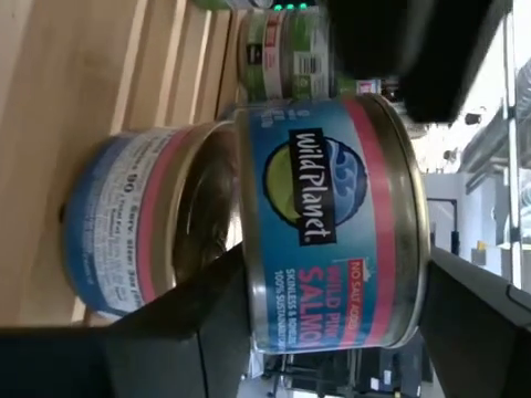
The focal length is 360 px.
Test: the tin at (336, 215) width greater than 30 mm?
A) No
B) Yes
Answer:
B) Yes
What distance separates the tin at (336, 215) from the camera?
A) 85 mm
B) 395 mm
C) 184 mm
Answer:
A) 85 mm
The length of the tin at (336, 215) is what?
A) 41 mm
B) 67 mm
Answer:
B) 67 mm
